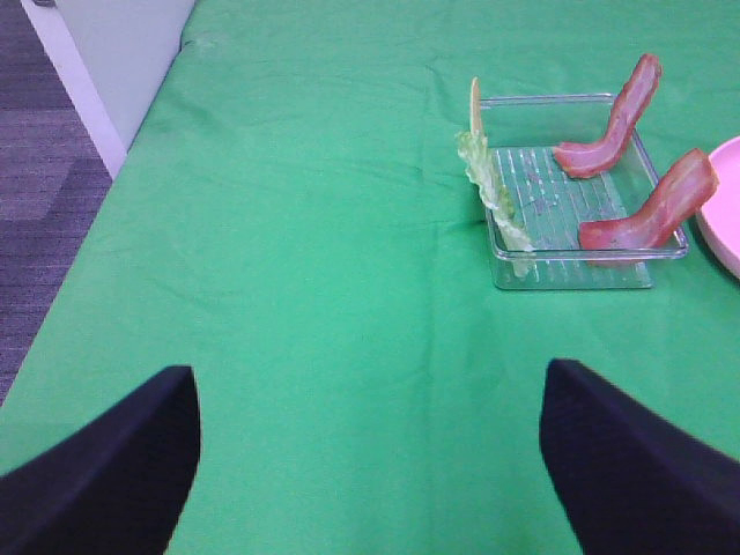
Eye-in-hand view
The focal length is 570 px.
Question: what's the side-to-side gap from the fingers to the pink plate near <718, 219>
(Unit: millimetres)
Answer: It comes to 283 millimeters right.

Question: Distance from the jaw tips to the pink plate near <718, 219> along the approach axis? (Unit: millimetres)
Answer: Approx. 331 millimeters.

